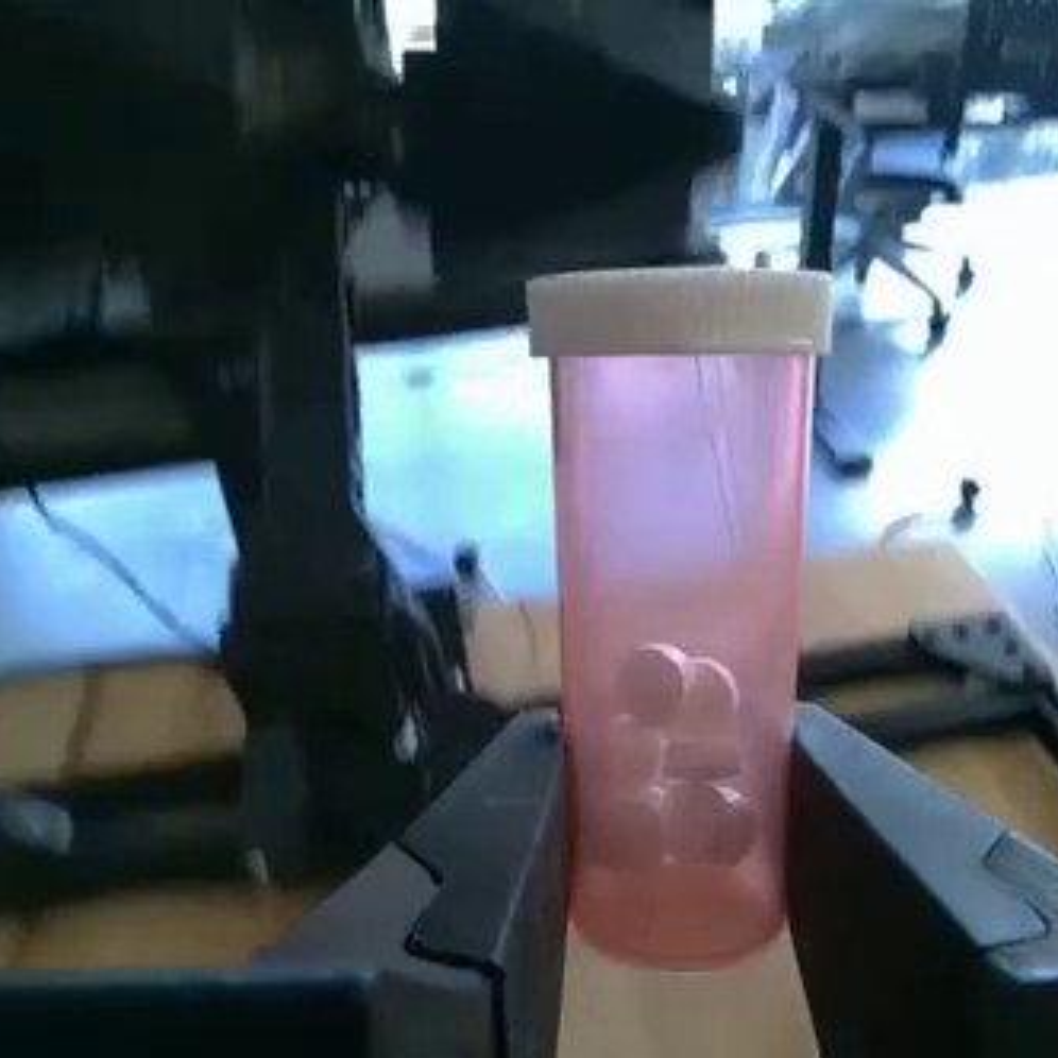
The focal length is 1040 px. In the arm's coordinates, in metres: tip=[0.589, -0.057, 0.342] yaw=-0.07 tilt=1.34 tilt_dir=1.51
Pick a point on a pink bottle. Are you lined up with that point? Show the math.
Pink bottle: pixel (677, 750)
Going straight down, the gripper lands at: (678, 747)
Offset right in the image ≈ -0.001 m
Offset up in the image ≈ -0.013 m
Image right, in the arm's axes = (cos(yaw), sin(yaw)) = (cos(-0.07), sin(-0.07)) = (0.998, -0.070)
Image up, in the arm's axes = (-sin(yaw), cos(yaw)) = (0.070, 0.998)
Move = offset right · image right + offset up · image up = -0.001 · (0.998, -0.070) + (-0.013) · (0.070, 0.998) = (-0.002, -0.013) m
Target = tip + move = (0.589, -0.057) + (-0.002, -0.013) = (0.587, -0.070) m
Length of the move = √((-0.002)² + (-0.013)²) = 0.013 m
Lined up (within 0.02 m)? 0.013 < 0.02, so yes
